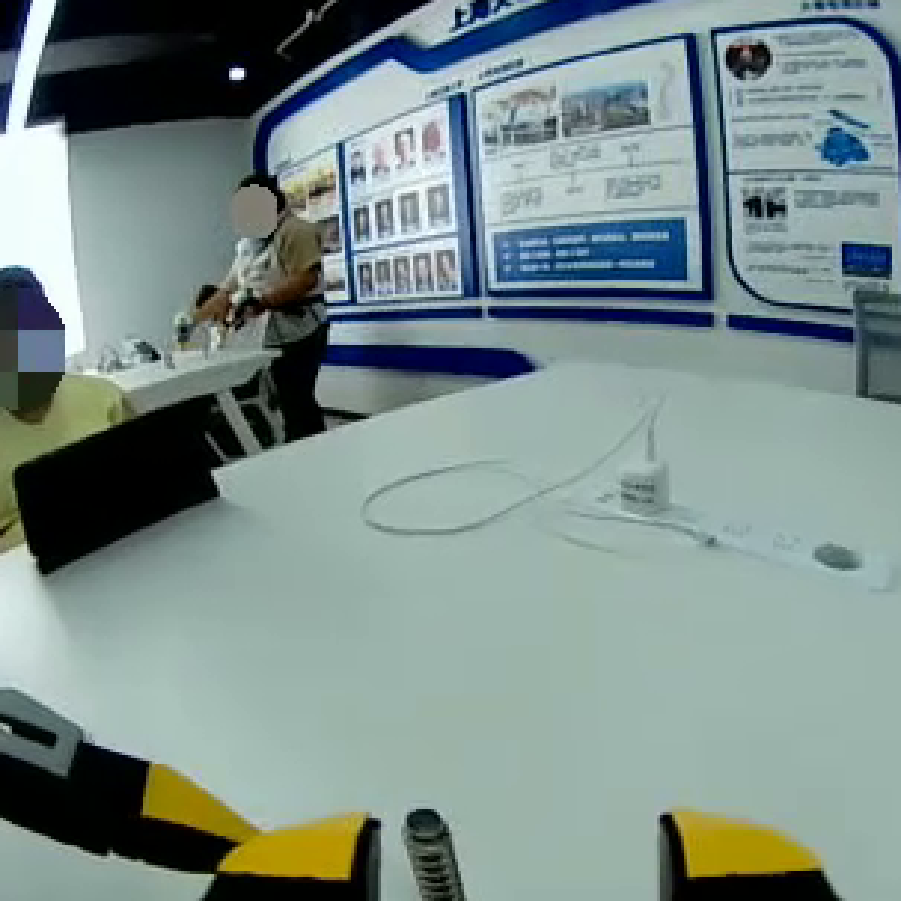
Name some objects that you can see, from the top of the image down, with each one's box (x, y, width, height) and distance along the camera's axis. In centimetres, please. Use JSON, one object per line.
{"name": "black laptop", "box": [12, 398, 205, 176], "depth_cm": 50.5}
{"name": "white charger plug", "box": [619, 413, 50, 101], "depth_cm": 50.0}
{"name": "white power strip", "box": [574, 485, 321, 107], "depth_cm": 40.0}

